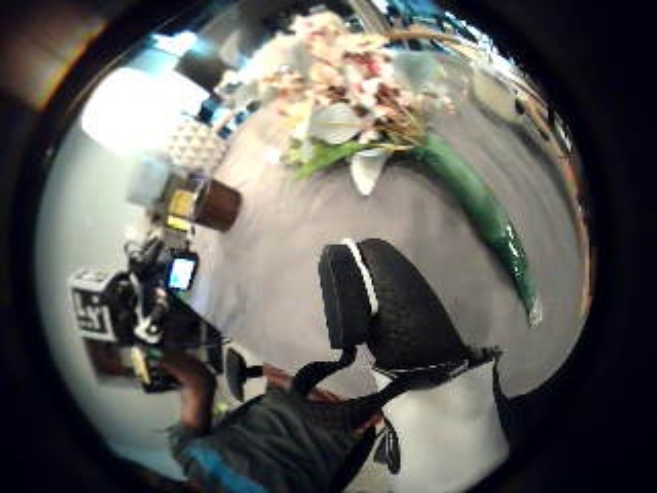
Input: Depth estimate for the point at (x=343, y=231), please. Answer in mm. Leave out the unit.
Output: 204
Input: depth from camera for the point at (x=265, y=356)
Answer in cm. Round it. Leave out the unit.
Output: 24
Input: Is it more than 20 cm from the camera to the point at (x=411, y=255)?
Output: no
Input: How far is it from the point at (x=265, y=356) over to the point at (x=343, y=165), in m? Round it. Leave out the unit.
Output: 0.34
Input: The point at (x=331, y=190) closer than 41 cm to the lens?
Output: yes
